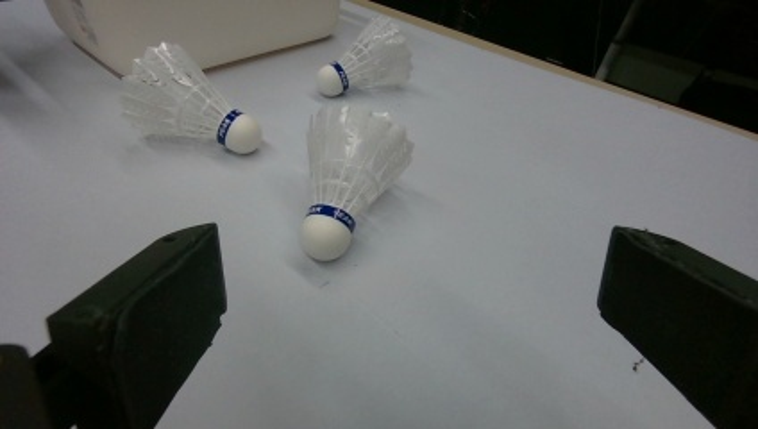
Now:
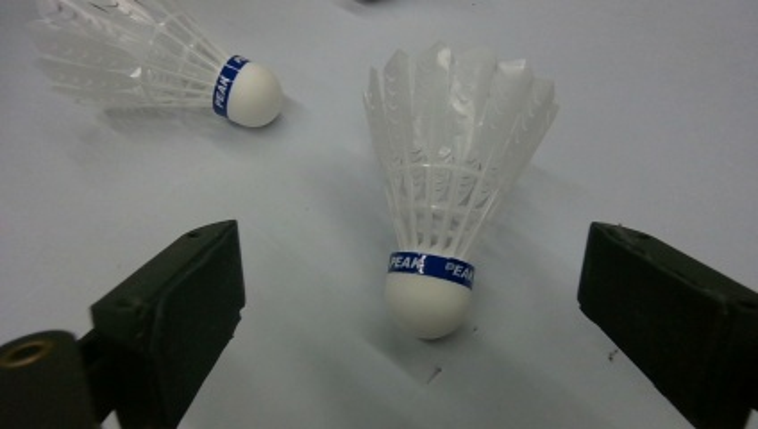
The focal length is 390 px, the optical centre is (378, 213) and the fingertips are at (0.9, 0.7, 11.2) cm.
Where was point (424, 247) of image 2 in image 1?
[326, 202]
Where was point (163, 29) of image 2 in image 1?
[197, 89]
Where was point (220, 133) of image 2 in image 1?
[218, 156]
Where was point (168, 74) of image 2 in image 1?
[194, 114]
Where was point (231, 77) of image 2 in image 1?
[231, 120]
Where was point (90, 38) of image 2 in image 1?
[154, 88]
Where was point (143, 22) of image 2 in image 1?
[186, 84]
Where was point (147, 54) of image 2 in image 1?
[184, 102]
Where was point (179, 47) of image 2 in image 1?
[204, 100]
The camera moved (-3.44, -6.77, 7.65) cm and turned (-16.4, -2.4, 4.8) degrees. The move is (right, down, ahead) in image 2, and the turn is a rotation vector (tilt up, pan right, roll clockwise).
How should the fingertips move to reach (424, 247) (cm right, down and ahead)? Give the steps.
Match in image 1: (326, 202)
Lens distortion: small
With the camera's turn undone = (326, 202) rotated by (16.4, 2.4, -4.8) degrees = (335, 91)
Disparity in y = 91 - 247 = -156 px
Pixels from centre = 91 - 213 = -122 px
Depth = (focal length * move down - pixels from centre * move ahead) / disparity = (390 * (-6.77) - (-122) * 7.65) / (-156) = (-2640.3 - (-933.3)) / (-156) = -1707 / (-156) = 10.9 cm
Right of the camera = (x - centre x) * depth / focal length = (424 - 378) * 10.9 / 390 = 1.3 cm
Down from the camera = (y - centre y) * depth / focal length = (247 - 213) * 10.9 / 390 = 1.0 cm
From the fingertips = (right, down, depth) - fingertips = (1.3, 1.0, 10.9) - (0.9, 0.7, 11.2) = (0.4, 0.3, -0.3) cm
Is that point where the fingertips would close? yes
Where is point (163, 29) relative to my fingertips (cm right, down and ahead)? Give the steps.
Match in image 1: (197, 89)
Lens distortion: small
With the camera's turn undone = (197, 89) rotated by (16.4, 2.4, -4.8) degrees = (177, -28)
Disparity in y = -28 - 29 = -57 px
Pixels from centre = -28 - 213 = -241 px
Depth = (focal length * move down - pixels from centre * move ahead) / disparity = (390 * (-6.77) - (-241) * 7.65) / (-57) = (-2640.3 - (-1843.65)) / (-57) = -796.65 / (-57) = 14.0 cm
Right of the camera = (x - centre x) * depth / focal length = (163 - 378) * 14.0 / 390 = -7.7 cm
Down from the camera = (y - centre y) * depth / focal length = (29 - 213) * 14.0 / 390 = -6.6 cm
From the fingertips = (right, down, depth) - fingertips = (-7.7, -6.6, 14.0) - (0.9, 0.7, 11.2) = (-8.6, -7.3, 2.8) cm
Is that point where the fingertips would close? no
